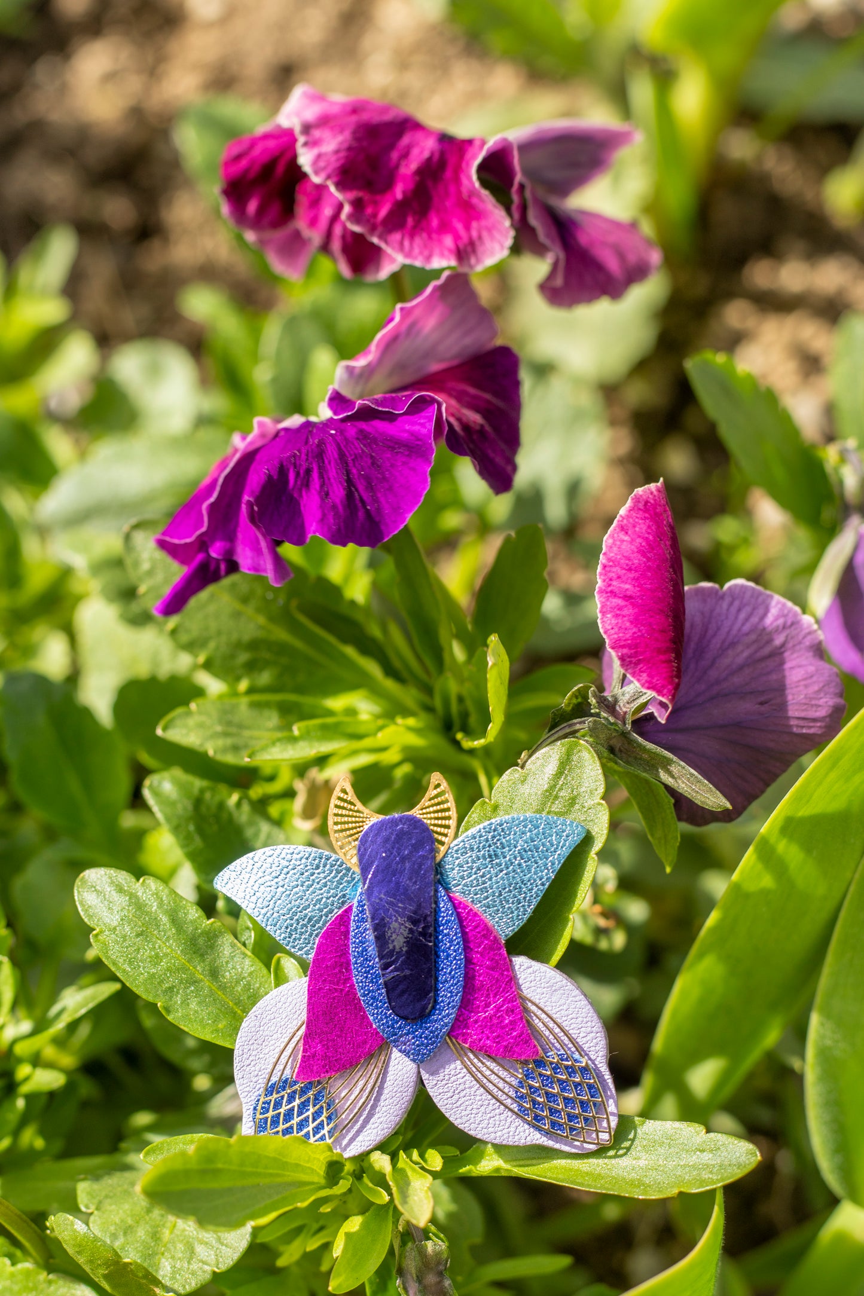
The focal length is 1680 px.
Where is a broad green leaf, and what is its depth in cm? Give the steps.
Position in the image: (623, 1160)
Opposite edges: (445, 1165), (758, 1158)
Apparent span = sqrt((758 - 445)^2 + (1165 - 1158)^2) = 313 px
True span ≈ 4.1 cm
Depth = focal length * true span / apparent span = 1680 * 4.1 / 313 = 22.0 cm
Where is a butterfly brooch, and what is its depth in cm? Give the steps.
Position in the image: (417, 984)
Opposite edges: (254, 852), (608, 1143)
Apparent span = sqrt((608 - 254)^2 + (1143 - 852)^2) = 458 px
True span ≈ 6.1 cm
Depth = focal length * true span / apparent span = 1680 * 6.1 / 458 = 22.4 cm
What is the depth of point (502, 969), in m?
0.224
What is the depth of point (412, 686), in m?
0.281
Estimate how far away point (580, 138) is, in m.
0.285
